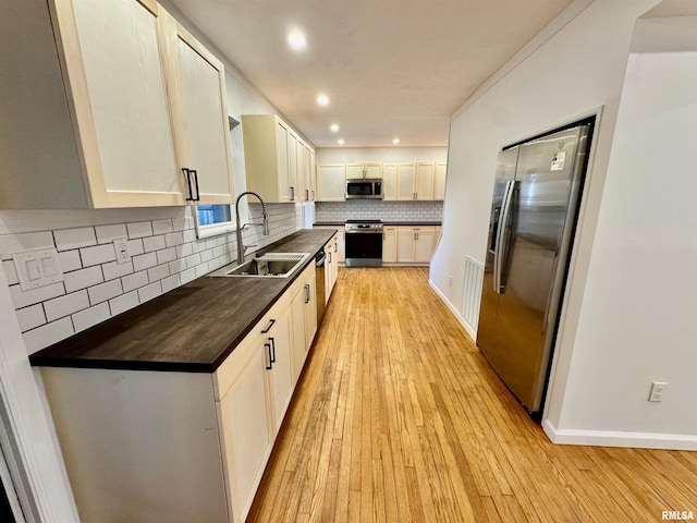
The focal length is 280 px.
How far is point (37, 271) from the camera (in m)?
0.97
